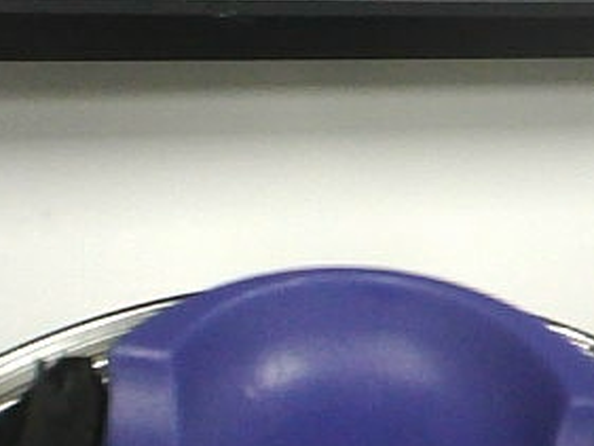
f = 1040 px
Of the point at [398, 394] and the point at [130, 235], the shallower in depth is the point at [398, 394].
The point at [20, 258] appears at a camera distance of 42.3 cm.
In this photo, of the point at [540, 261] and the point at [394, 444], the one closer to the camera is the point at [394, 444].
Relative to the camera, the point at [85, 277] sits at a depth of 43.2 cm.
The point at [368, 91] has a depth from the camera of 43.5 cm.
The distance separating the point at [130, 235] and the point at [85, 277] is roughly 2.5 cm.
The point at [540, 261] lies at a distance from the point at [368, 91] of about 11.7 cm.
